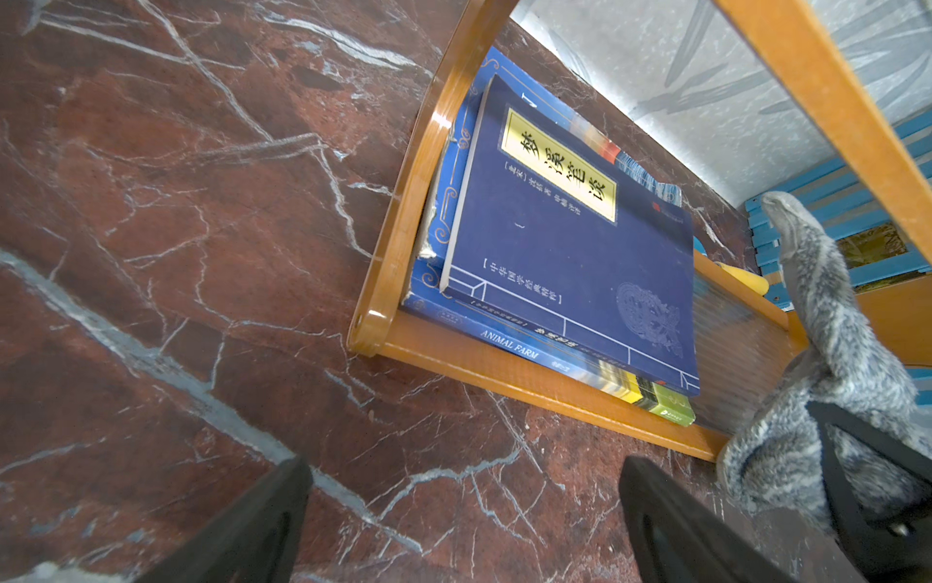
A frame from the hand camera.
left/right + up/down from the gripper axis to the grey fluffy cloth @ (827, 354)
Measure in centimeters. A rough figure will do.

right 21 centimeters, down 3 centimeters

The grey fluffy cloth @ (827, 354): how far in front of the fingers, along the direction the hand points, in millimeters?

about 88 millimeters

